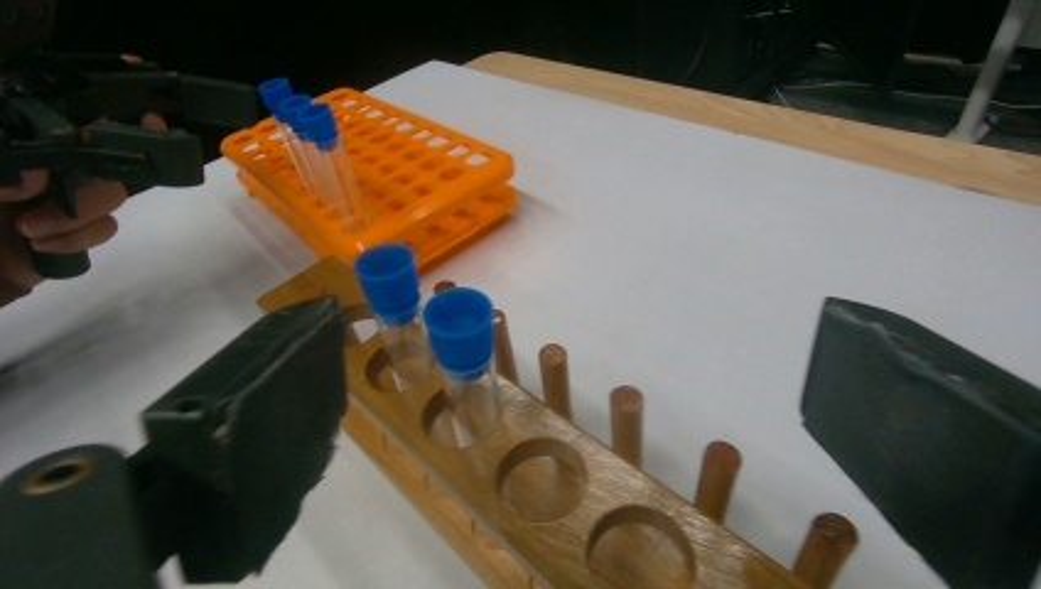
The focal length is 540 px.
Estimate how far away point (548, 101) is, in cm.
50.8
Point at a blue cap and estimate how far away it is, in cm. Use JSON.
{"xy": [457, 312], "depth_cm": 12.6}
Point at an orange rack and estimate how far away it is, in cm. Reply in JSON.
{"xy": [438, 195], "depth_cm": 31.7}
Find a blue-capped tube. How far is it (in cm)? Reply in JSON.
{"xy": [384, 263], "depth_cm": 14.5}
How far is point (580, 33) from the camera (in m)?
1.639
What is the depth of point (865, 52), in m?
1.534
